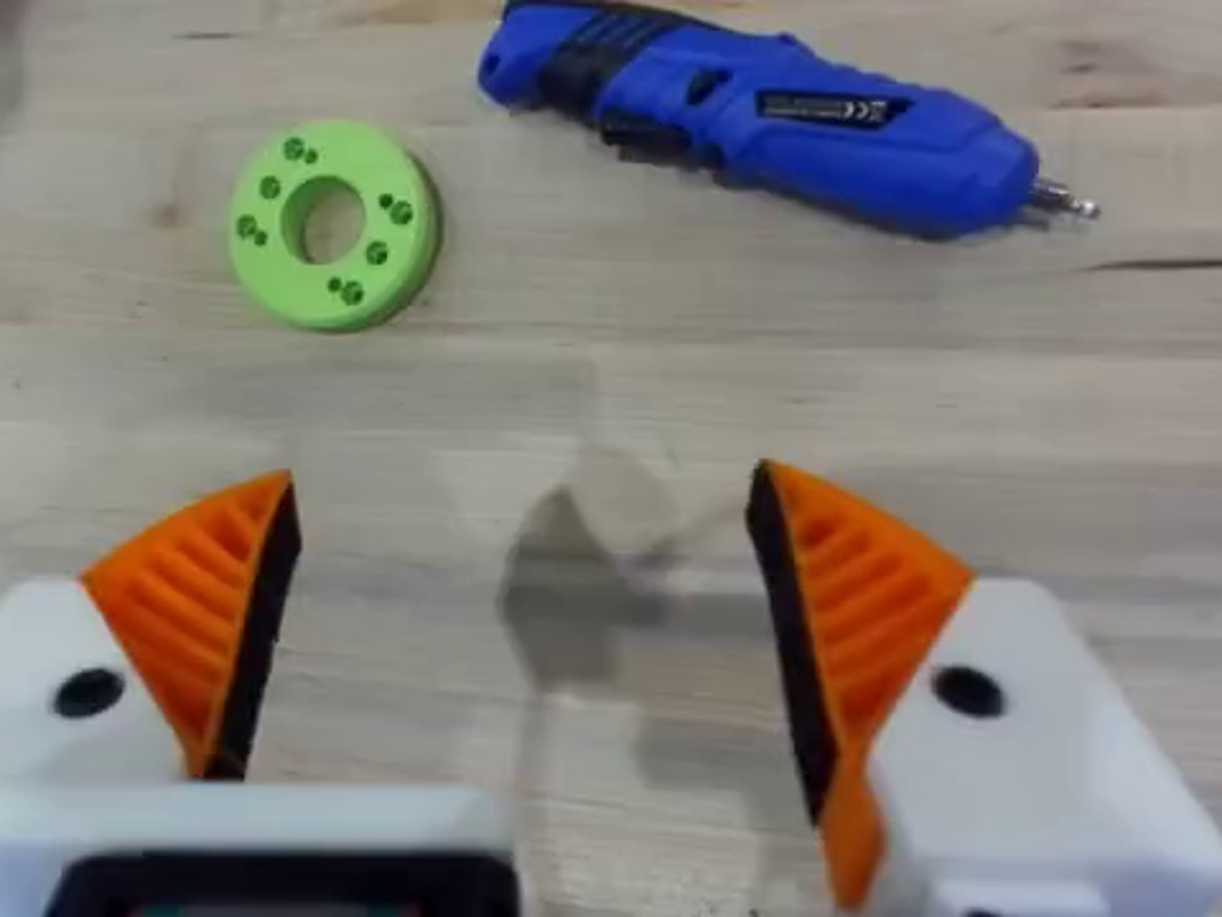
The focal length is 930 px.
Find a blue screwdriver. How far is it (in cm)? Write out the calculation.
Location: (770, 128)
Edge pixels: (493, 37), (1096, 206)
Apparent size = √((1096 − 493)² + (206 − 37)²) = 626 px
Real size ≈ 23.2 cm
Distance from the camera = focal length × real size / apparent size = 930 × 23.2 / 626 = 34.5 cm
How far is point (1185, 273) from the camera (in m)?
0.332
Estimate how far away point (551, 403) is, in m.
0.379
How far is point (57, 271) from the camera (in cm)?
43.7
